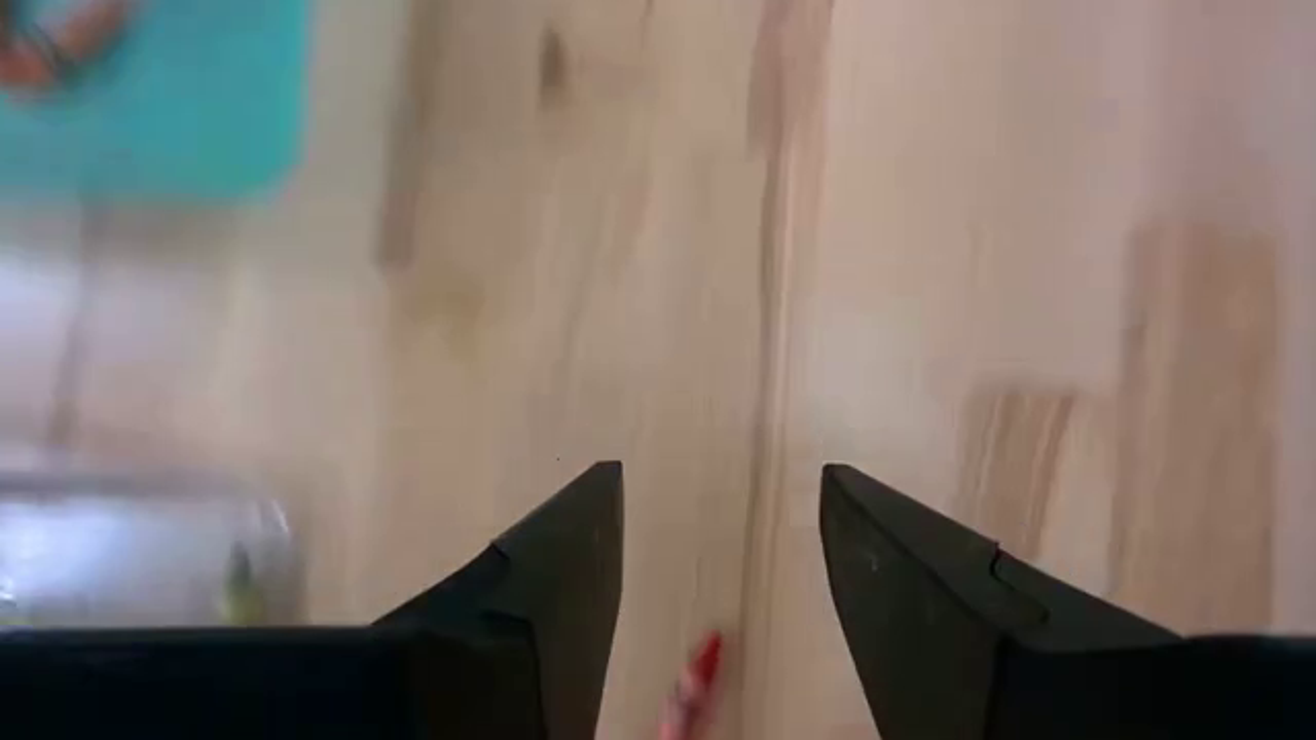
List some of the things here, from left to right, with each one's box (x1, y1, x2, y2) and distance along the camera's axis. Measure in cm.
teal mat: [0, 0, 310, 201]; 20.8 cm
clear plastic container: [0, 473, 298, 629]; 19.8 cm
green object: [222, 545, 267, 627]; 19.4 cm
orange object: [660, 631, 724, 740]; 18.6 cm

